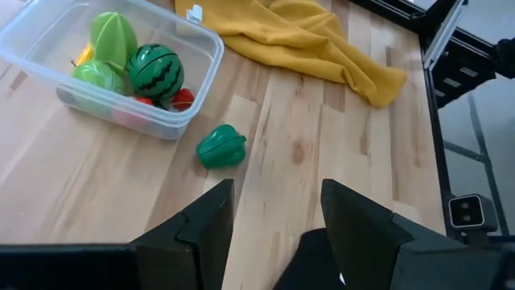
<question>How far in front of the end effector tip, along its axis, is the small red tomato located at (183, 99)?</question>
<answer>Around 8.7 inches forward.</answer>
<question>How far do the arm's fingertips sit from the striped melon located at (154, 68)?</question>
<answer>9.0 inches in a straight line.</answer>
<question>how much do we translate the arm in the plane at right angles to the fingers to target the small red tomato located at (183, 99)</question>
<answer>Jog 4.1 inches to the left and 0.1 inches up.</answer>
